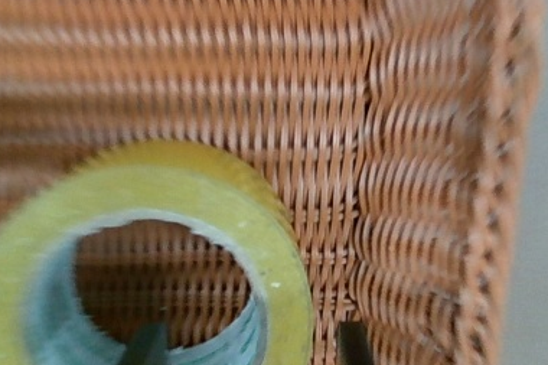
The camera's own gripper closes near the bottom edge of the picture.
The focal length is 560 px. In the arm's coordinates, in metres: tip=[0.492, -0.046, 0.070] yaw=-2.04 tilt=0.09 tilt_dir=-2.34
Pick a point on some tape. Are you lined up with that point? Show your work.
Tape: pixel (32, 342)
Spot straight below the gripper: (245, 270)
Offset right in the image ≈ -0.072 m
Offset up in the image ≈ -0.008 m
Image right, in the arm's axes = (cos(yaw), sin(yaw)) = (cos(-2.04), sin(-2.04)) = (-0.452, -0.892)
Image up, in the arm's axes = (-sin(yaw), cos(yaw)) = (0.892, -0.452)
Move = offset right × image right + offset up × image up = -0.072 × (-0.452, -0.892) + (-0.008) × (0.892, -0.452) = (0.025, 0.068) m
Goal = tip + move = (0.492, -0.046) + (0.025, 0.068) = (0.517, 0.022) m
Distance to move = √(0.025² + 0.068²) = 0.072 m
Lined up (within 0.02 m)? 0.072 ≥ 0.02, so no
